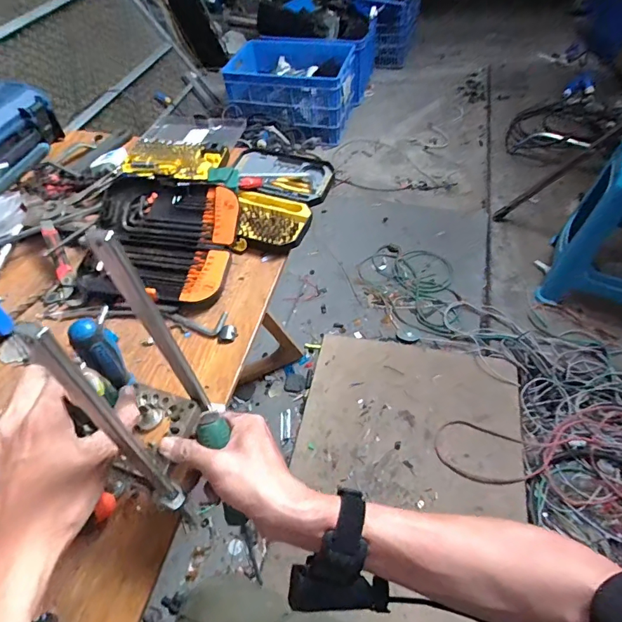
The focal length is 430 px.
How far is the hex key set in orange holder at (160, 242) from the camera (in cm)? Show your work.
Edges: (98, 225), (238, 225)
Actual span ≈ 21.2 cm
Apparent span = 238 - 98 = 140 px
Depth = focal length · actual span / apparent span = 430 · 21.2 / 140 = 65.1 cm
